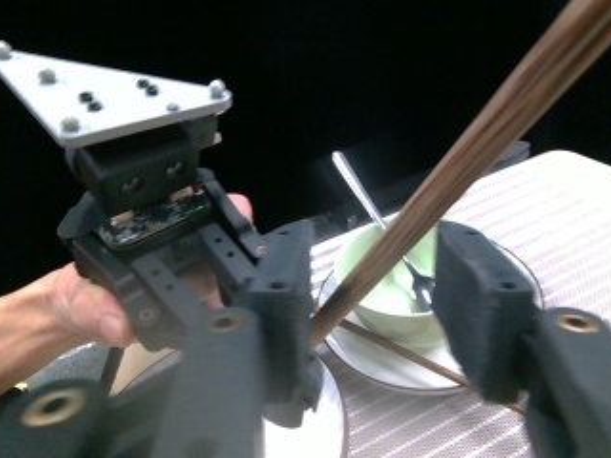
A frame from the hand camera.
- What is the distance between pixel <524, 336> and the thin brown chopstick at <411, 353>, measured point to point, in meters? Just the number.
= 0.229
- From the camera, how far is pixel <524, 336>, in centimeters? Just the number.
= 7.0
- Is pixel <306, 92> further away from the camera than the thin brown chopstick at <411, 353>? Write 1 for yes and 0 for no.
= 1
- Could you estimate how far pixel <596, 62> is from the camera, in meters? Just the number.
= 1.178
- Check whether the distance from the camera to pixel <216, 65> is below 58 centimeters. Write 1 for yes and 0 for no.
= 0
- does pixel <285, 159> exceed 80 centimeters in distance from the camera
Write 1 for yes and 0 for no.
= 1
